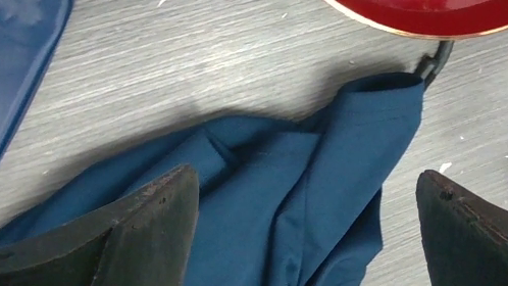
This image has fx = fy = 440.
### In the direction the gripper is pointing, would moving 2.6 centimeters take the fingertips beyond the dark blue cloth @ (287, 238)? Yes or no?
No

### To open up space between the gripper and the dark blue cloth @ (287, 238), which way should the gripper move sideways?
Right

